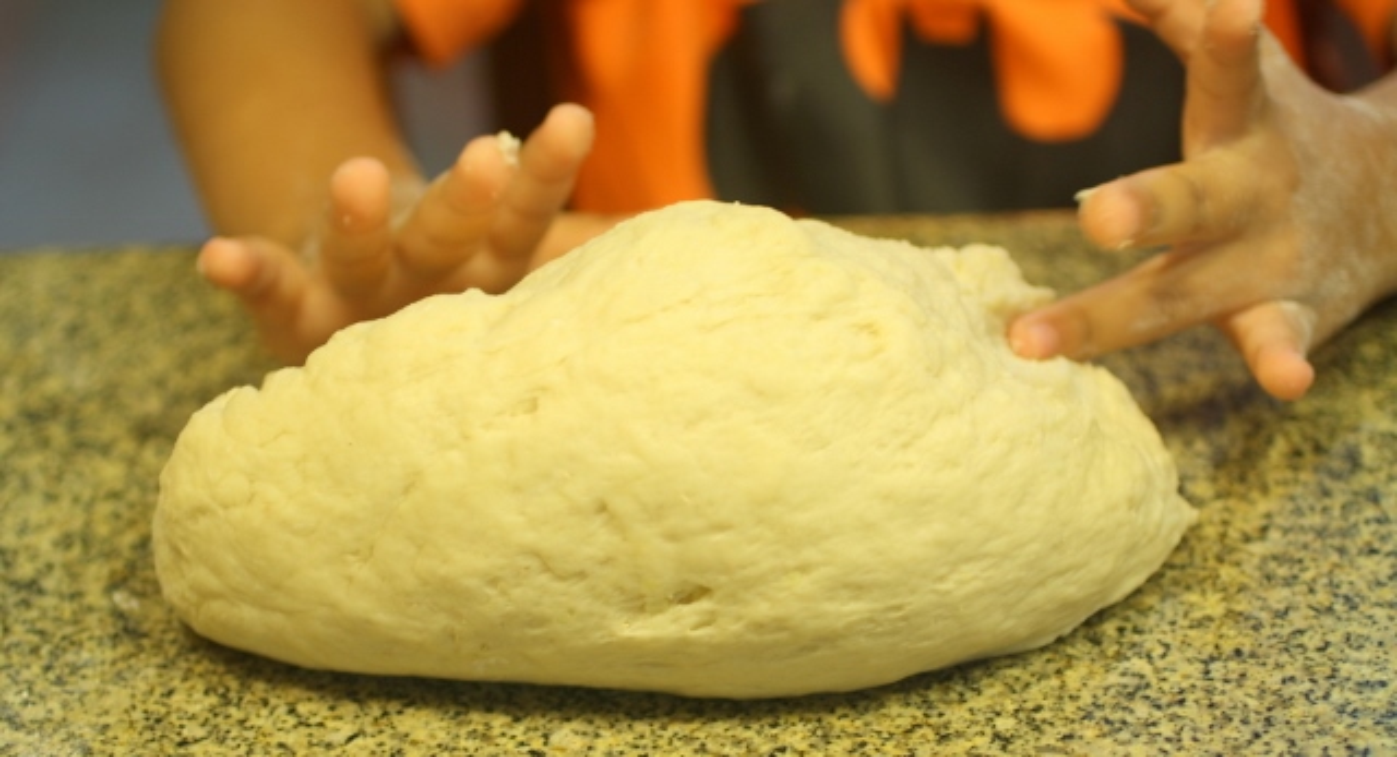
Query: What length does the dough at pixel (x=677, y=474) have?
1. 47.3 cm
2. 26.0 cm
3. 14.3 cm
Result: 2. 26.0 cm
